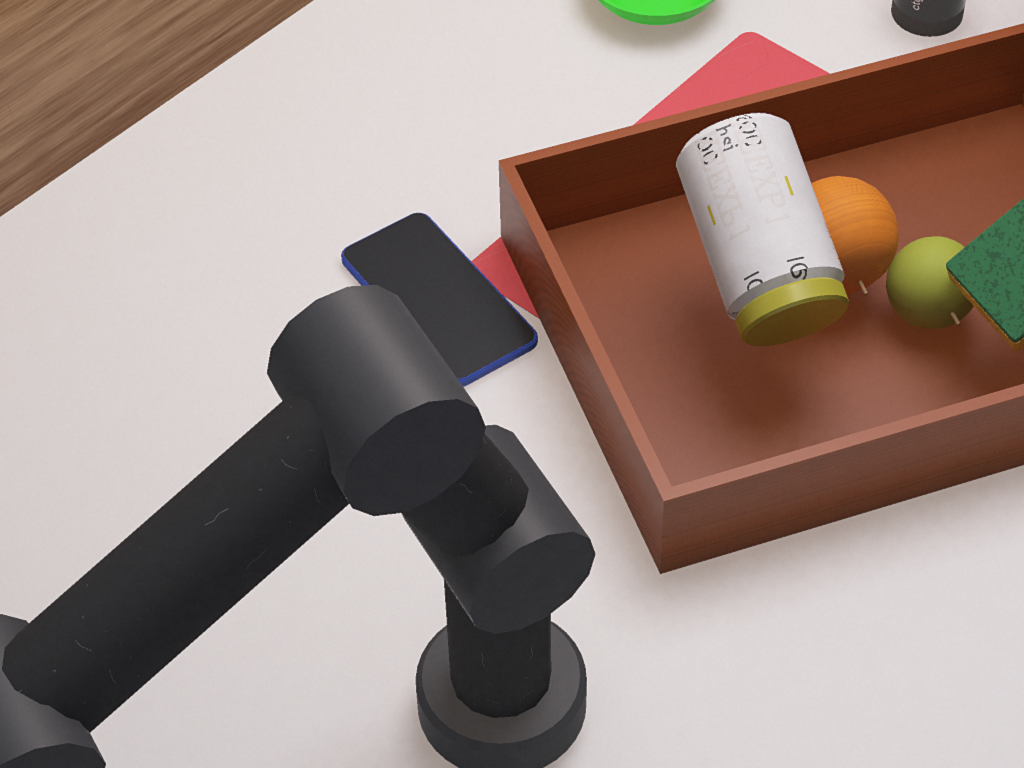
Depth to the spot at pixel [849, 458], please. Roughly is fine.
About 1.5 m
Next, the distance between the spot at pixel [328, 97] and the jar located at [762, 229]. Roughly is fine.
About 0.4 m
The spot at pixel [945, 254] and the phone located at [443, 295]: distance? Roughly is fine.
About 0.3 m
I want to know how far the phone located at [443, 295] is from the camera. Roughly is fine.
About 1.6 m
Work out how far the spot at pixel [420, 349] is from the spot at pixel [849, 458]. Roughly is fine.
About 0.4 m
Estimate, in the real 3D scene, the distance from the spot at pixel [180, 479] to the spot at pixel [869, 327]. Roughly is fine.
About 0.5 m
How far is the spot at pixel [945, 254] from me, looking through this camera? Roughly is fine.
About 1.6 m
